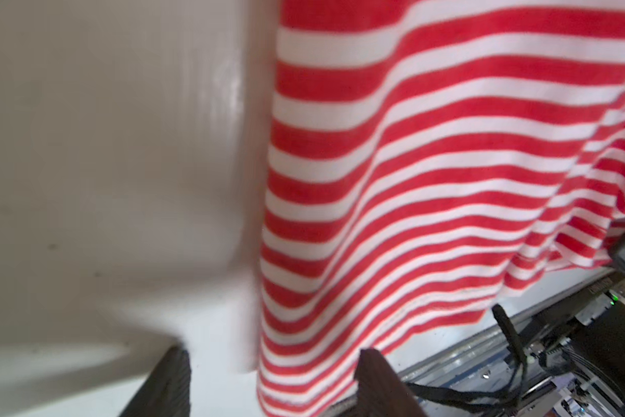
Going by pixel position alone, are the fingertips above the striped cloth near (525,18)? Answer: No.
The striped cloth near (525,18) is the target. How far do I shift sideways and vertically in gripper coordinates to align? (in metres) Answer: Move the gripper 0.047 metres right and 0.083 metres up.
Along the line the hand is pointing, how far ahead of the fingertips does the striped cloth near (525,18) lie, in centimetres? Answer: Roughly 0.6 centimetres ahead of the tips.
